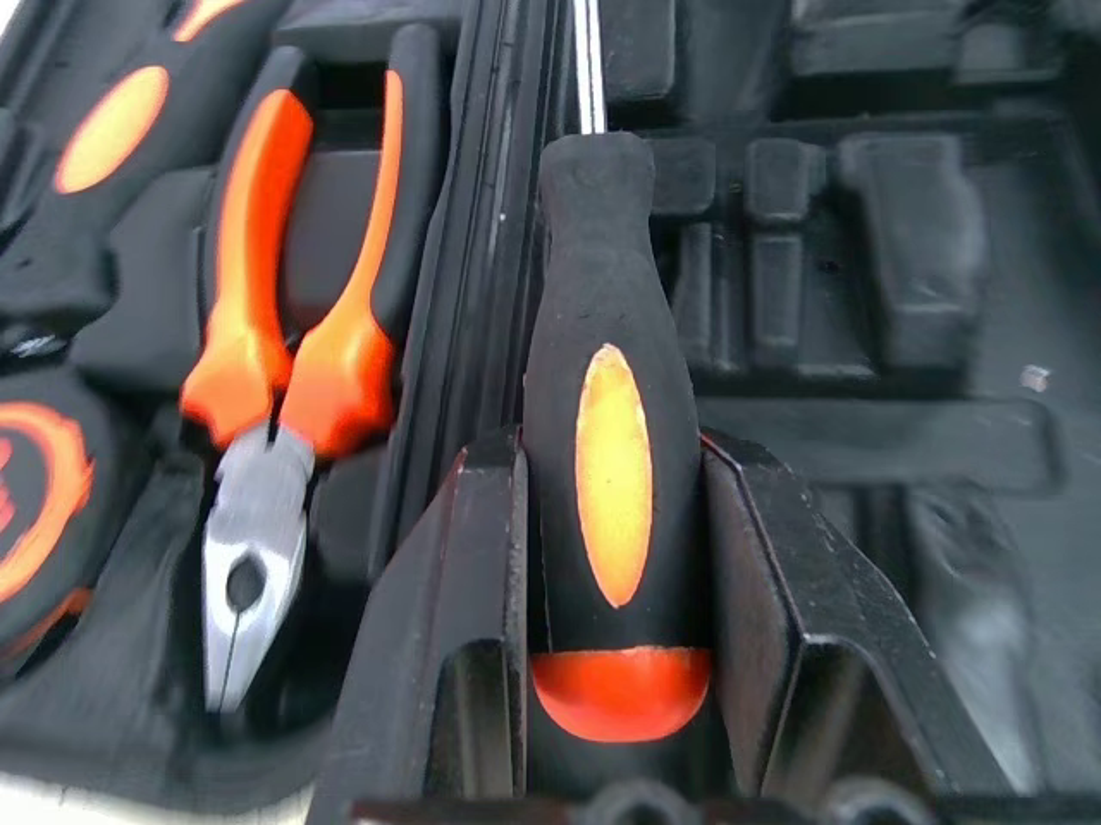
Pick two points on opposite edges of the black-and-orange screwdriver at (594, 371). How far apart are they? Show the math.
Real size ≈ 2.0 cm
Endpoints: (527, 374), (686, 368)
Apparent size = √((686 - 527)² + (374 - 368)²) = 159 px
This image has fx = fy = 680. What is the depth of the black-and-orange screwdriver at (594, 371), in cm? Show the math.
Depth = focal length × real size / apparent size = 680 × 2.0 / 159 = 8.6 cm
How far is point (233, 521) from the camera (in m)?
0.12
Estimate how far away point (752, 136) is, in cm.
14.4
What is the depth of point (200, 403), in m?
0.13
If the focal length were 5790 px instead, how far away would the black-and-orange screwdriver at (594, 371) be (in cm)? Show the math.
Depth = focal length × real size / apparent size = 5790 × 2.0 / 159 = 72.8 cm
